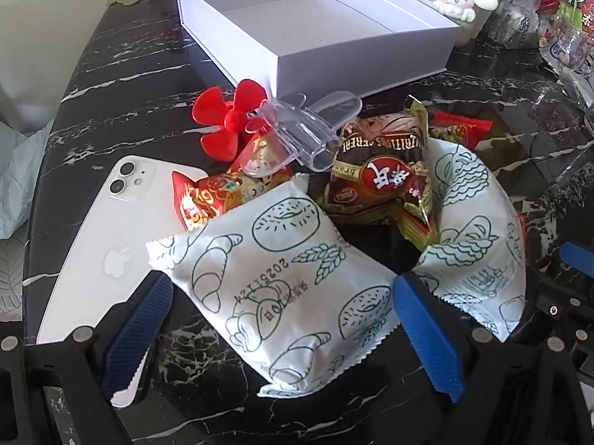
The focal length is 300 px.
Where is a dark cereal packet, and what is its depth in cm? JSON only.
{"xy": [378, 178], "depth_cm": 13.4}
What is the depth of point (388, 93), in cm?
24.1
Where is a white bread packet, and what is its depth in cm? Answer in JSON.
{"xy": [298, 301], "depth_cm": 10.1}
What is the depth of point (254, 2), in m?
0.329
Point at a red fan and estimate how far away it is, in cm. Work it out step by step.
Position in the image: (211, 111)
Endpoints: (193, 103), (247, 125)
Size in the image = sqrt((247 - 193)^2 + (125 - 103)^2) = 58 px
Actual size: about 3.6 cm
Depth = focal length * actual size / size in the image = 300 * 3.6 / 58 = 18.6 cm
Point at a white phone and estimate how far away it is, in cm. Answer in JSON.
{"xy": [131, 212], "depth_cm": 15.6}
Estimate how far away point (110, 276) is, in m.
0.134
